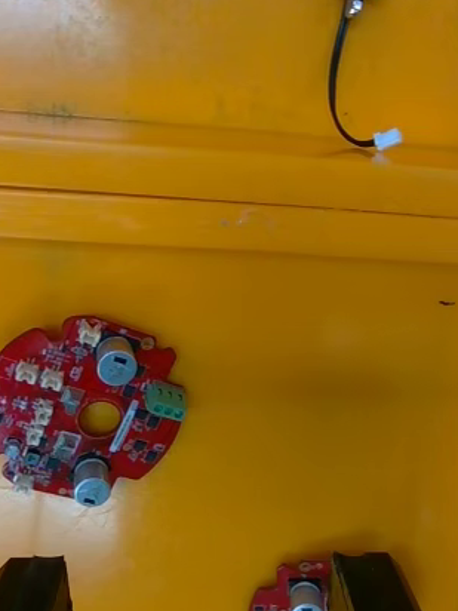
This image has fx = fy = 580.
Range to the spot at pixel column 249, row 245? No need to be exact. 0.19 meters
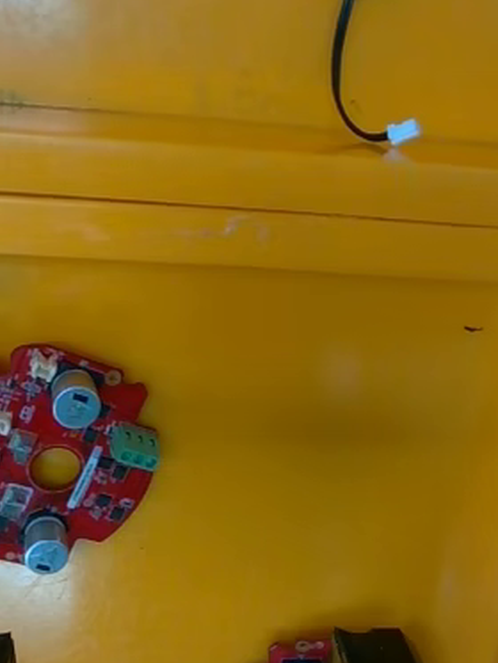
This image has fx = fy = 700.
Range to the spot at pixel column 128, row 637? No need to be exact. 0.30 meters
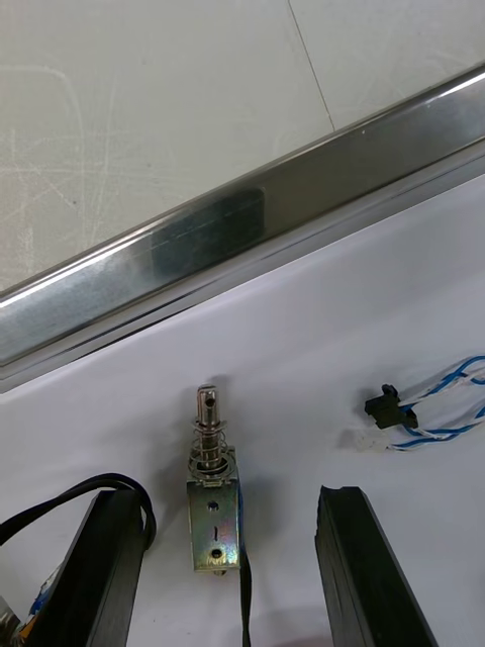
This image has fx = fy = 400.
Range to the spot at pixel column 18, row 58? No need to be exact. 0.09 meters
